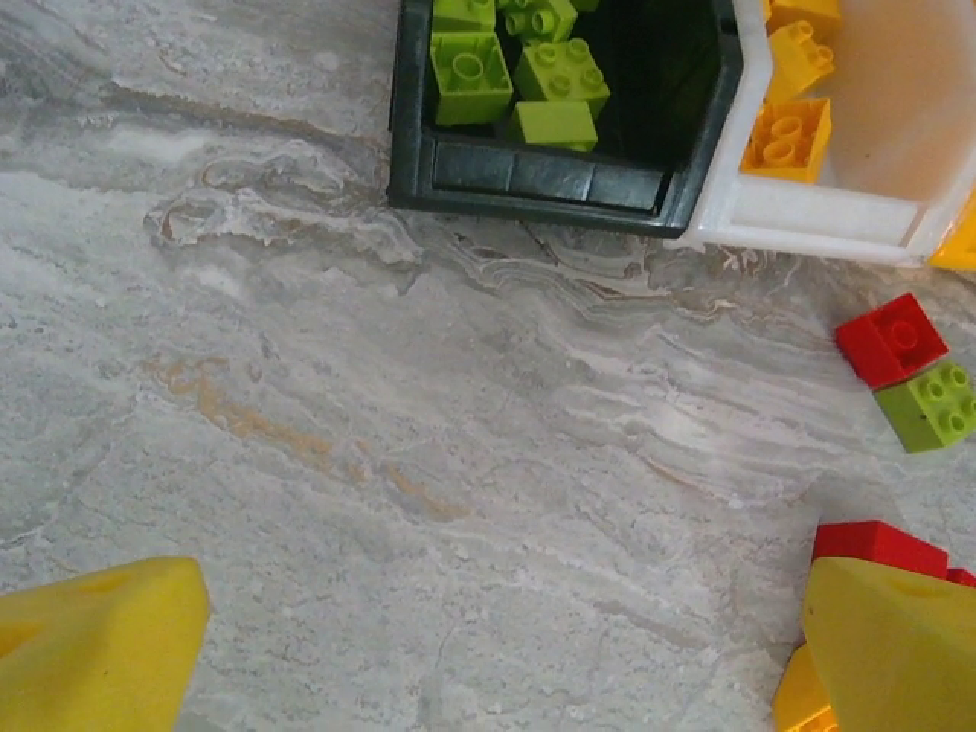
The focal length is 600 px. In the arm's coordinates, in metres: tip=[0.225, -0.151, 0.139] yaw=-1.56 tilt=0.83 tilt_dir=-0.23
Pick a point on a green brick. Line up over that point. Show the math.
Green brick: pixel (931, 410)
Spot straight below the gripper: (414, 589)
Gap right in the image ≈ 0.219 m
Gap up in the image ≈ 0.073 m
Image right, in the arm's axes = (cos(yaw), sin(yaw)) = (cos(-1.56), sin(-1.56)) = (0.011, -1.000)
Image up, in the arm's axes = (-sin(yaw), cos(yaw)) = (1.000, 0.011)
Move = gap right * image right + gap up * image up = 0.219 * (0.011, -1.000) + 0.073 * (1.000, 0.011) = (0.075, -0.218) m
Goal = tip + move = (0.225, -0.151) + (0.075, -0.218) = (0.300, -0.369) m
Length of the move = sqrt(0.075^2 + (-0.218)^2) = 0.231 m
Lined up to begin with (within 0.02 m)? 0.231 >= 0.02, so no
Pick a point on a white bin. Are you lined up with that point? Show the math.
White bin: pixel (895, 183)
Spot straight below the gripper: (414, 589)
Gap right in the image ≈ 0.211 m
Gap up in the image ≈ 0.177 m
Image right, in the arm's axes = (cos(yaw), sin(yaw)) = (cos(-1.56), sin(-1.56)) = (0.011, -1.000)
Image up, in the arm's axes = (-sin(yaw), cos(yaw)) = (1.000, 0.011)
Move = gap right * image right + gap up * image up = 0.211 * (0.011, -1.000) + 0.177 * (1.000, 0.011) = (0.179, -0.209) m
Goal = tip + move = (0.225, -0.151) + (0.179, -0.209) = (0.404, -0.360) m
Length of the move = sqrt(0.179^2 + (-0.209)^2) = 0.275 m
Lined up (within 0.02 m)? 0.275 >= 0.02, so no
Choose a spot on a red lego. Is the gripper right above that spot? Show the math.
Red lego: pixel (892, 342)
Spot straight below the gripper: (414, 589)
Gap right in the image ≈ 0.203 m
Gap up in the image ≈ 0.102 m
Image right, in the arm's axes = (cos(yaw), sin(yaw)) = (cos(-1.56), sin(-1.56)) = (0.011, -1.000)
Image up, in the arm's axes = (-sin(yaw), cos(yaw)) = (1.000, 0.011)
Move = gap right * image right + gap up * image up = 0.203 * (0.011, -1.000) + 0.102 * (1.000, 0.011) = (0.104, -0.202) m
Goal = tip + move = (0.225, -0.151) + (0.104, -0.202) = (0.329, -0.353) m
Length of the move = sqrt(0.104^2 + (-0.202)^2) = 0.227 m
Lined up (within 0.02 m)? 0.227 >= 0.02, so no
